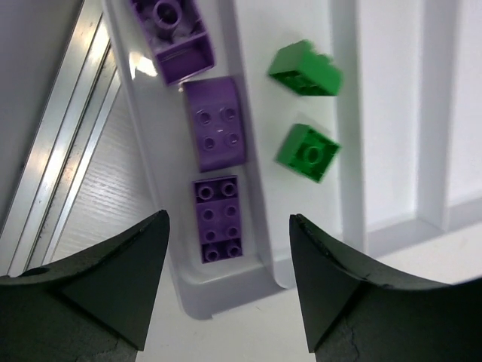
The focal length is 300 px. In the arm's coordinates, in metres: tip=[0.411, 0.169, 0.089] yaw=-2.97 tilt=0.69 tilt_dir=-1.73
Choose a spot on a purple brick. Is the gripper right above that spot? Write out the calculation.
Purple brick: pixel (212, 98)
Spot straight below the gripper: (210, 190)
Error right in the image ≈ 0.001 m
Error up in the image ≈ 0.060 m
Image right, in the arm's axes = (cos(yaw), sin(yaw)) = (cos(-2.97), sin(-2.97)) = (-0.985, -0.171)
Image up, in the arm's axes = (-sin(yaw), cos(yaw)) = (0.171, -0.985)
Move = error right · image right + error up · image up = 0.001 · (-0.985, -0.171) + 0.060 · (0.171, -0.985) = (0.009, -0.059) m
New position = tip + move = (0.411, 0.169) + (0.009, -0.059) = (0.420, 0.110) m
Length of the move = √(0.009² + (-0.059)²) = 0.060 m
Lined up (within 0.02 m)? 0.060 ≥ 0.02, so no
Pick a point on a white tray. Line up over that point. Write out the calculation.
White tray: pixel (402, 185)
Spot straight below the gripper: (210, 190)
Error right in the image ≈ 0.179 m
Error up in the image ≈ -0.011 m
Image right, in the arm's axes = (cos(yaw), sin(yaw)) = (cos(-2.97), sin(-2.97)) = (-0.985, -0.171)
Image up, in the arm's axes = (-sin(yaw), cos(yaw)) = (0.171, -0.985)
Move = error right · image right + error up · image up = 0.179 · (-0.985, -0.171) + (-0.011) · (0.171, -0.985) = (-0.178, -0.020) m
New position = tip + move = (0.411, 0.169) + (-0.178, -0.020) = (0.233, 0.149) m
Length of the move = √((-0.178)² + (-0.020)²) = 0.179 m
Lined up before moving (within 0.02 m)? 0.179 ≥ 0.02, so no
